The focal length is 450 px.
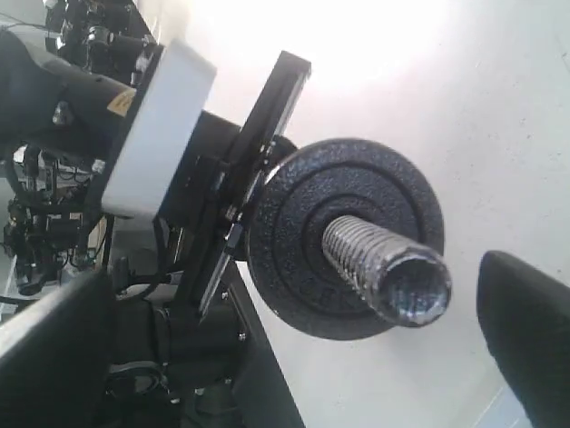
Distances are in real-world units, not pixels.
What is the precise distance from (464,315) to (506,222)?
6.0cm

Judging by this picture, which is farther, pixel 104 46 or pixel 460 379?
pixel 104 46

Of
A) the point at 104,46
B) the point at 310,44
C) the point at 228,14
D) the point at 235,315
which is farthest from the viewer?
the point at 104,46

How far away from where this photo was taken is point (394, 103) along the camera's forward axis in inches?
12.70

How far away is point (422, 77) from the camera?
0.300m

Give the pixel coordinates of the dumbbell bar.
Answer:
[387, 268]

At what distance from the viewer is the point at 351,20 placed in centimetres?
37.6

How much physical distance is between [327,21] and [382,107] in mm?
131

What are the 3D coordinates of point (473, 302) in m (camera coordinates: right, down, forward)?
(0.106, 0.050, 0.257)

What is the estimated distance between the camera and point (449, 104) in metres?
0.278

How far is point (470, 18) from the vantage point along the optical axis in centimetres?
26.8

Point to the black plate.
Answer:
[305, 223]

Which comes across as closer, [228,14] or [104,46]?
[228,14]

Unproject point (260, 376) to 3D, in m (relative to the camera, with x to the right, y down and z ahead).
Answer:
(-0.025, 0.169, 0.476)

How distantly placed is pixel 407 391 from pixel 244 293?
0.903 feet

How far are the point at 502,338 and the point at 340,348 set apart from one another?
0.279 metres

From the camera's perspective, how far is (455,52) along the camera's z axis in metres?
0.277

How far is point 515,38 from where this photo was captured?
0.241 metres

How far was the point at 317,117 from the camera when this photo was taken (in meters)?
0.414
